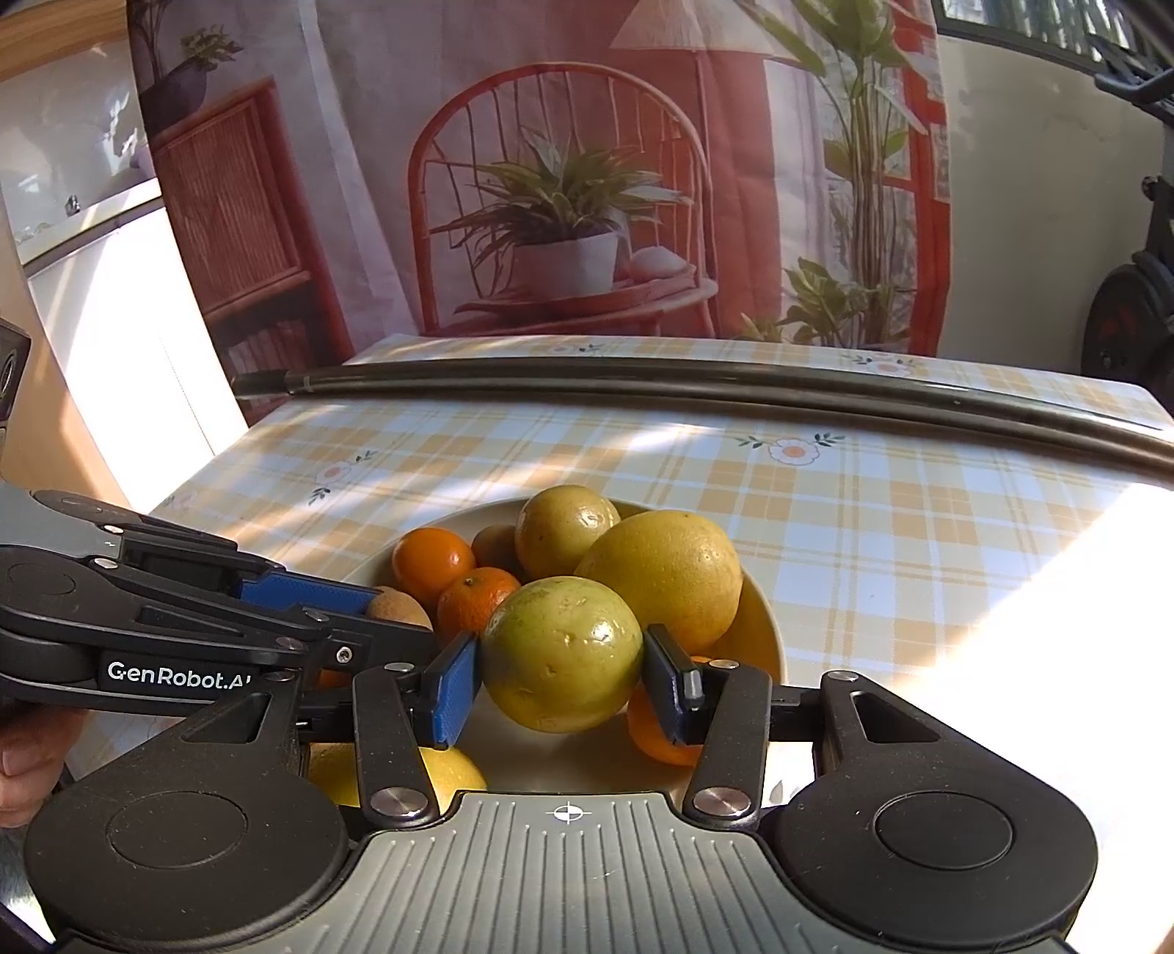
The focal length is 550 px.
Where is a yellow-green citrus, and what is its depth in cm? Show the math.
Position in the image: (562, 646)
Edges: (482, 654), (641, 654)
Size in the image = 641 − 482 = 159 px
True size ≈ 3.8 cm
Depth = focal length × true size ÷ size in the image = 550 × 3.8 ÷ 159 = 13.1 cm
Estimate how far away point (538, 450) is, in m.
0.357
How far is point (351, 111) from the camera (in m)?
0.510
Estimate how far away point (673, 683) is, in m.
0.102
